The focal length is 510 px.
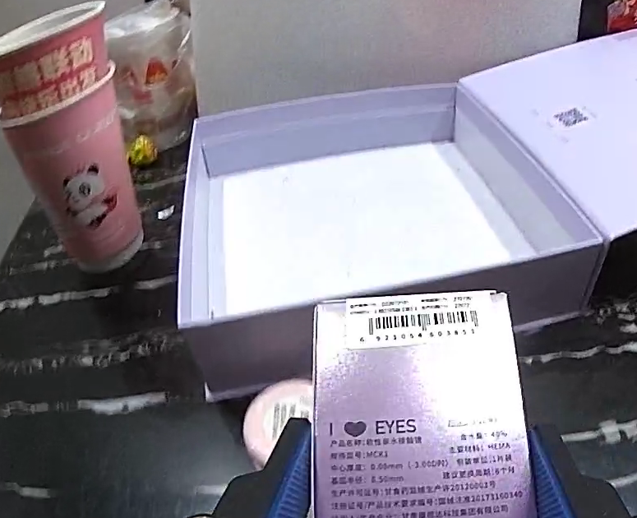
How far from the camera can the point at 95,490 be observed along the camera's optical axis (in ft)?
0.73

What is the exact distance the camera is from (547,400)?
9.16 inches

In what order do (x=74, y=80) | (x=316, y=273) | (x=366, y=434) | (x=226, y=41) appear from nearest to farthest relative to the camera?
(x=366, y=434), (x=74, y=80), (x=316, y=273), (x=226, y=41)

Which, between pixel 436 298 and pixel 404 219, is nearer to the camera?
pixel 436 298

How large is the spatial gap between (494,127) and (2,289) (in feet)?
1.32

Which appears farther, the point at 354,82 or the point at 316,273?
the point at 354,82

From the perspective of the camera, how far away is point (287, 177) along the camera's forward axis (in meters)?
0.41

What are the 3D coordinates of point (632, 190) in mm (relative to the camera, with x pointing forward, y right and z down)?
(246, 176, -43)

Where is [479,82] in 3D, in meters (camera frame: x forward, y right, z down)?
(0.383, 0.127, -0.148)

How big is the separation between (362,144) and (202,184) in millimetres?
139

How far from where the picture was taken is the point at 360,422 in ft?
0.36

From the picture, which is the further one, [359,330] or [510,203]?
[510,203]

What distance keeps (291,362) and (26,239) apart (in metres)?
0.30

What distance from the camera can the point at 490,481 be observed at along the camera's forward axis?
0.10 meters

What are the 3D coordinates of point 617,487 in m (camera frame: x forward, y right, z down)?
(0.189, 0.138, 0.107)

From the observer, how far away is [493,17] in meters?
0.38

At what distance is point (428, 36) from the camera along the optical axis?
392 mm

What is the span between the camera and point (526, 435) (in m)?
0.10

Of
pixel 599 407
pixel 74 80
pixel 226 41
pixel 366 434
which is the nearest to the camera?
pixel 366 434

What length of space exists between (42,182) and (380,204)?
0.24m

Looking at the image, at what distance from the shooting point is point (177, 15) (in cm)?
42.4

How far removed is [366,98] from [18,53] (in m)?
0.27

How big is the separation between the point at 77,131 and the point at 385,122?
0.24 m
